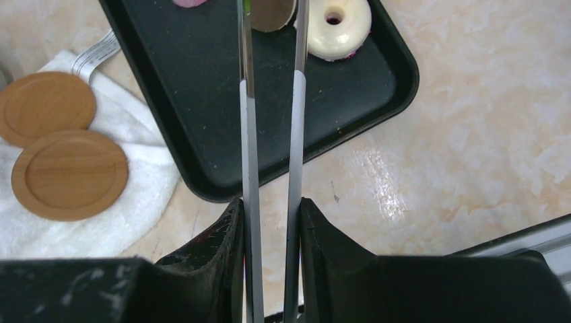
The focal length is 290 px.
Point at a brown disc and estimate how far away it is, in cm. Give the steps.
Location: (70, 171)
Opposite edges: (69, 130), (69, 220)
Apparent size = 220 - 130 = 90 px
True size: about 8.6 cm
Depth = focal length * true size / apparent size = 290 * 8.6 / 90 = 27.7 cm
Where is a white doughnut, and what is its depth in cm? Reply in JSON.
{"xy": [334, 40], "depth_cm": 26.3}
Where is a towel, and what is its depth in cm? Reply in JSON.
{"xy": [99, 235], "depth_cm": 27.8}
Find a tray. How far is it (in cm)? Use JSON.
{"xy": [179, 42], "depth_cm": 31.0}
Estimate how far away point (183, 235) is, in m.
0.298
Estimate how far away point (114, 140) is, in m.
0.297
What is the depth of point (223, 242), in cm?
8.8
